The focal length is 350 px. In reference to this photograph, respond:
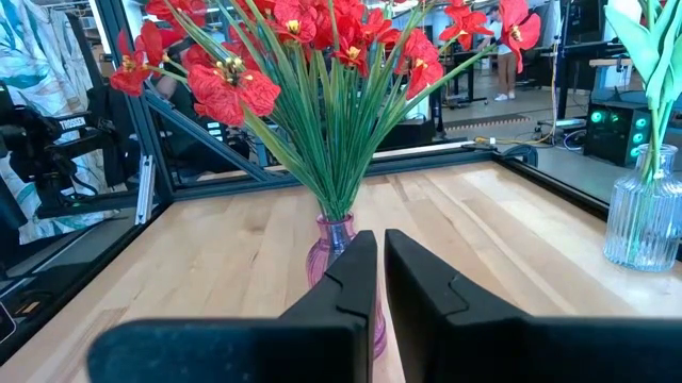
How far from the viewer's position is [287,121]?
225 mm

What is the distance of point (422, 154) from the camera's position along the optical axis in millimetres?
819

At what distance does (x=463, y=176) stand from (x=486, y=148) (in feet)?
0.456

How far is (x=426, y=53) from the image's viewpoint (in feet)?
0.729

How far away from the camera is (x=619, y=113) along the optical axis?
2.954 m

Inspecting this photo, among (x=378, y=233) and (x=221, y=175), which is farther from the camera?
(x=221, y=175)

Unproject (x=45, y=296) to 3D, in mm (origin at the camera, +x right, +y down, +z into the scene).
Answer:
(-375, 136, 434)

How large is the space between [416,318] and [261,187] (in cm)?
72.4

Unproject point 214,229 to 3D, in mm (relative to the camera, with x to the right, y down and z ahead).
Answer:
(-218, 70, 598)

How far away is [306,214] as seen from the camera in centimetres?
61.0

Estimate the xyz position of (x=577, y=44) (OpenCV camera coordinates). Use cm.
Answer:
(245.0, -150.0, 351.8)

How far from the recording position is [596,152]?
3201mm

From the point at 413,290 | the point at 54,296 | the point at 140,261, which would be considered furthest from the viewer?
the point at 140,261

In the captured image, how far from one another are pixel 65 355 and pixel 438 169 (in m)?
0.681

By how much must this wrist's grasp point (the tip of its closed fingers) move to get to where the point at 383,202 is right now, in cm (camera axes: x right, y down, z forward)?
(6.7, 0.6, 51.2)

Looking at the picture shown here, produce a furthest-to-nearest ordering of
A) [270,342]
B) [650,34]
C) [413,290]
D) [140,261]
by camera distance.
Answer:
[140,261] → [650,34] → [413,290] → [270,342]

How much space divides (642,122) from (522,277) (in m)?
3.371

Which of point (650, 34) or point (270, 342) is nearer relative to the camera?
point (270, 342)

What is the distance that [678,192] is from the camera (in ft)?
1.069

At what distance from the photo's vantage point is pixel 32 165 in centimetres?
72.2

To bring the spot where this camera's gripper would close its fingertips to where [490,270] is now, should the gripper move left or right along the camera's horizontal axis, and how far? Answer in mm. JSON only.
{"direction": "right", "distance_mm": 163}

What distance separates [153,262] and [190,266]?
0.225 ft

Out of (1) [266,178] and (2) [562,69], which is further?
(2) [562,69]

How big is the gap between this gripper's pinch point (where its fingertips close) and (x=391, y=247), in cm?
1.7

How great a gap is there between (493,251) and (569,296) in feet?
0.331

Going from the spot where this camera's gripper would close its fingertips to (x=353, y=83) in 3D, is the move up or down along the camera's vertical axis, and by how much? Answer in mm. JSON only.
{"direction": "up", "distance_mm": 87}

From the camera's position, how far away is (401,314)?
86 millimetres
